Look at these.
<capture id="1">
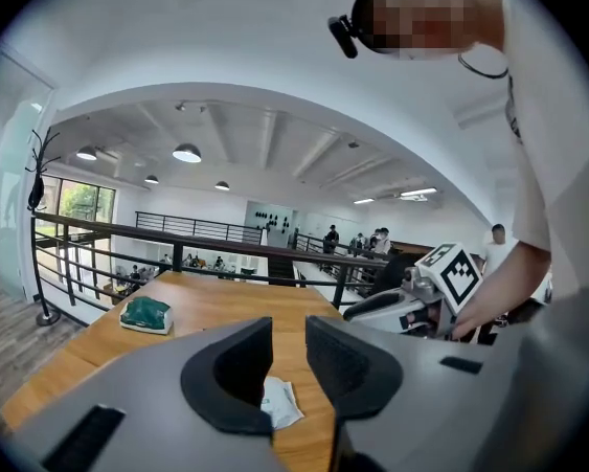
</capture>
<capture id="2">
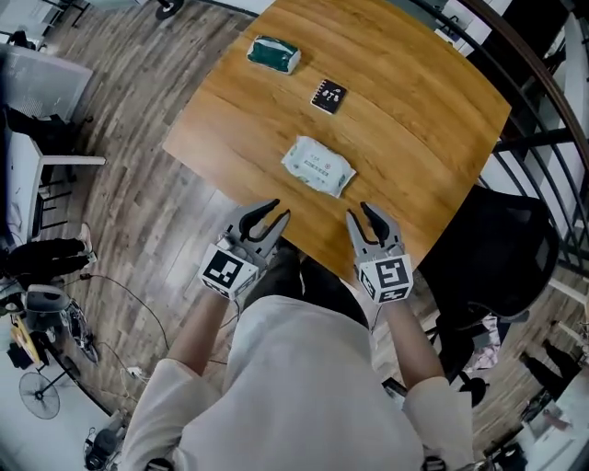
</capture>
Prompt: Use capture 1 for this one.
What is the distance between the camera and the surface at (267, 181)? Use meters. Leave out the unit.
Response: 6.05

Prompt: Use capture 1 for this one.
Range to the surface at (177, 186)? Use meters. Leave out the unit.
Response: 5.23

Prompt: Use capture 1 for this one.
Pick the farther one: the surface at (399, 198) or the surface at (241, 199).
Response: surface at (241, 199)

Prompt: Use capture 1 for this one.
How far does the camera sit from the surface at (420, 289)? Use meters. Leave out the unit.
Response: 0.18

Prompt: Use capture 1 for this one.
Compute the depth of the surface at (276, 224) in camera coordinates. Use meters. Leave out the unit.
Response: 6.77

